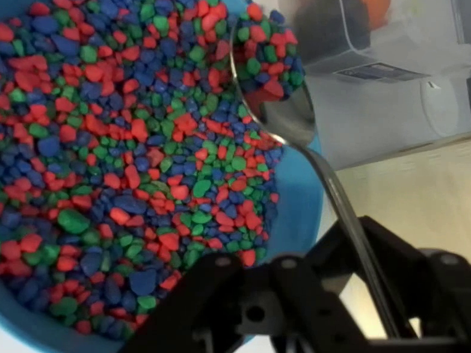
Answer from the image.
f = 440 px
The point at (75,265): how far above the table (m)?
It's 0.040 metres up.
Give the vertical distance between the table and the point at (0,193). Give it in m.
It's 0.042 metres up.
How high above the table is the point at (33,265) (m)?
It's 0.041 metres up.
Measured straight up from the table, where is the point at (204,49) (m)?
It's 0.049 metres up.
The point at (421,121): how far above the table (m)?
Its height is 0.000 metres.
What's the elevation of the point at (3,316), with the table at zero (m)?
Its height is 0.058 metres.
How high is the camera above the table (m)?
It's 0.222 metres up.
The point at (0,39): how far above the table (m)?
Its height is 0.047 metres.
